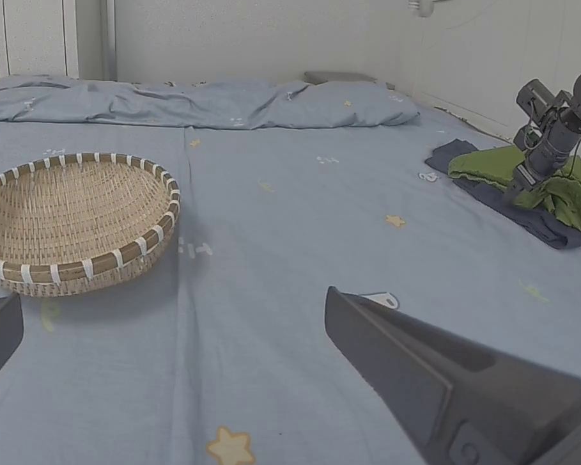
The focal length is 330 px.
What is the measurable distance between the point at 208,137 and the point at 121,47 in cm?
124.7

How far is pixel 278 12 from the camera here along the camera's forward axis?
163.8cm

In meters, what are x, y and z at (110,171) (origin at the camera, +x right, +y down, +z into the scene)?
(-0.270, -0.085, 0.450)

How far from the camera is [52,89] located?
2.430 feet

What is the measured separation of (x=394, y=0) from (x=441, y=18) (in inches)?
17.30

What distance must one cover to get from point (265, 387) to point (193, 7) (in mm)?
1838

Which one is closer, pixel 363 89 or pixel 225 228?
pixel 225 228

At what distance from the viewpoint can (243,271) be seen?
0.412 metres

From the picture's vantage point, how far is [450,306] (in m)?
0.421

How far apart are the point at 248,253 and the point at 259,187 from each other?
0.632ft

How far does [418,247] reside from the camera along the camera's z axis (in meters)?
0.518

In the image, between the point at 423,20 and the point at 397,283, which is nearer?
the point at 397,283

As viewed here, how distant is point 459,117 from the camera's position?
124.9 centimetres

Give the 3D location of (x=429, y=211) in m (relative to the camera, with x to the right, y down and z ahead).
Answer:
(0.250, -0.028, 0.613)

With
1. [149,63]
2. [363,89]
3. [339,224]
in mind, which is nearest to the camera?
[339,224]

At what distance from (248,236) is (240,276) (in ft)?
0.265

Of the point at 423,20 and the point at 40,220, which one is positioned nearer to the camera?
the point at 40,220

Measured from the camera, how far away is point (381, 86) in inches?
49.02

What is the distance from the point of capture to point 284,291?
1.311 ft

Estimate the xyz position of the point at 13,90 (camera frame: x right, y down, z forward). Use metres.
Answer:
(-0.868, -0.417, 0.736)

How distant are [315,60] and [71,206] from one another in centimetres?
182.5

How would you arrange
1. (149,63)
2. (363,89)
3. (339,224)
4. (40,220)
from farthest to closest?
(149,63) → (363,89) → (339,224) → (40,220)

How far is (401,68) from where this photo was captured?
5.194 ft
